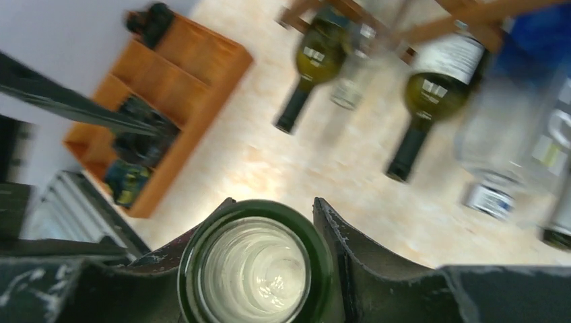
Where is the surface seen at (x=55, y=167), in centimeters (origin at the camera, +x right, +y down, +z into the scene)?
(-49.5, 0.8, 61.9)

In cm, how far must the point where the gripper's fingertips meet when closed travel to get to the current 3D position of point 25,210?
18.9

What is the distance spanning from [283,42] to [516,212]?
427mm

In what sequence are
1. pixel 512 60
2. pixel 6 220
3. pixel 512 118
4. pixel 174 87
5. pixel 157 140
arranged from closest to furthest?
pixel 6 220 < pixel 512 118 < pixel 512 60 < pixel 157 140 < pixel 174 87

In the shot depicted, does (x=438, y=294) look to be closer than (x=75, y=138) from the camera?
Yes

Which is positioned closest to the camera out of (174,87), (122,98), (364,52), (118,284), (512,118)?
(118,284)

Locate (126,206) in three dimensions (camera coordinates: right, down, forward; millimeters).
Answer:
(-267, 73, 485)

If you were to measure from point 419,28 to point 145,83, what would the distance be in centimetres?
48.0

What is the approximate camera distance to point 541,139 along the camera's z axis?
214 mm

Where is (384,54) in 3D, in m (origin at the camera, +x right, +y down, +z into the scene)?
(0.102, -0.113, 0.301)

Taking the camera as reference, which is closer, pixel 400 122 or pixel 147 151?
pixel 400 122

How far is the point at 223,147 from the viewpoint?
1.665 ft

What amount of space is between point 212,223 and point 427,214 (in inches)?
14.15

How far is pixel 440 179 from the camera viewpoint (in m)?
0.382

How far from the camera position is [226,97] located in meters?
0.517

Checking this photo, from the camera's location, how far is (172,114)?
53.2 centimetres

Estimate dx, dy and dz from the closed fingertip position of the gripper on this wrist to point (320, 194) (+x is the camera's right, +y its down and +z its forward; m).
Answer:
(0.055, 0.025, 0.283)

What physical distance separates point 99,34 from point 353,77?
51.6 centimetres

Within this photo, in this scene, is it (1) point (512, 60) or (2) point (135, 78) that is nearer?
(1) point (512, 60)

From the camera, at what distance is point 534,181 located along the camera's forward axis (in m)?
0.218

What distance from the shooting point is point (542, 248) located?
0.330 m

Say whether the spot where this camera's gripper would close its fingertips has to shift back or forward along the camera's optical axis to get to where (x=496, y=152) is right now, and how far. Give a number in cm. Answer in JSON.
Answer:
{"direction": "forward", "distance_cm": 7.7}

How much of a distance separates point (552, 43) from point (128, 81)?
0.631 metres

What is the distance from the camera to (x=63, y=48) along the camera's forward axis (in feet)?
1.694

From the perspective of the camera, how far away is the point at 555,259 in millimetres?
325

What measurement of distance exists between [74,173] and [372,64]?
66.0 centimetres

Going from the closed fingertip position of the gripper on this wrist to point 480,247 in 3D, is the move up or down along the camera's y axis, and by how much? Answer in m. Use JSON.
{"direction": "down", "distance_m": 0.082}
